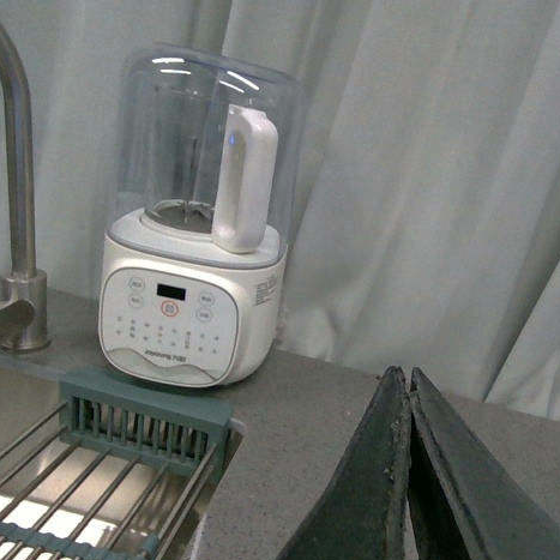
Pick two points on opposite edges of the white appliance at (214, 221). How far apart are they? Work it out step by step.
Real size ≈ 19.6 cm
Edges: (117, 209), (287, 230)
Size in the image = √((287 − 117)² + (230 − 209)²) = 171 px
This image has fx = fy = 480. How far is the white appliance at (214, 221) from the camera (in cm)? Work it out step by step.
Distance = focal length × real size ÷ size in the image = 480 × 19.6 ÷ 171 = 55.0 cm
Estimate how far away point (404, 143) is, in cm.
61.8
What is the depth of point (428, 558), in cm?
7.7
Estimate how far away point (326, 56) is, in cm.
60.4
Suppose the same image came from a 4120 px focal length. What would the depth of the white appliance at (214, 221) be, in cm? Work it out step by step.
Distance = focal length × real size ÷ size in the image = 4120 × 19.6 ÷ 171 = 472.2 cm
